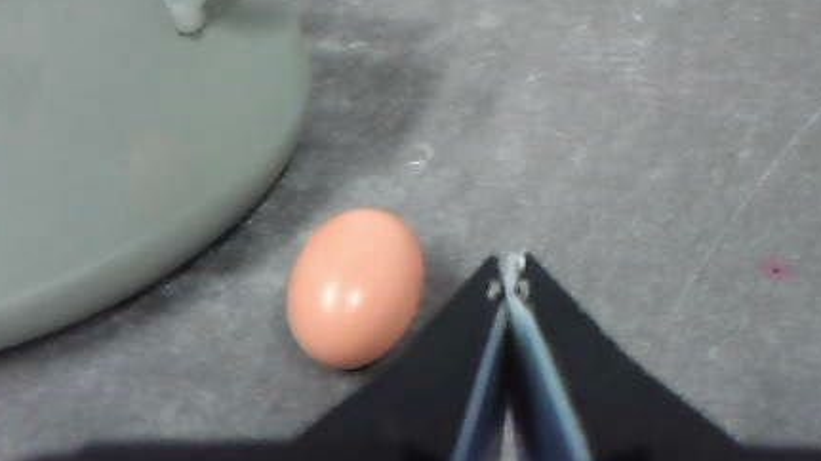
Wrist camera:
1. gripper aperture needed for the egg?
4.4 centimetres
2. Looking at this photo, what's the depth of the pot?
26.5 centimetres
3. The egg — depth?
26.8 centimetres
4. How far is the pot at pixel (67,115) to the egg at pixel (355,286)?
10.2 centimetres
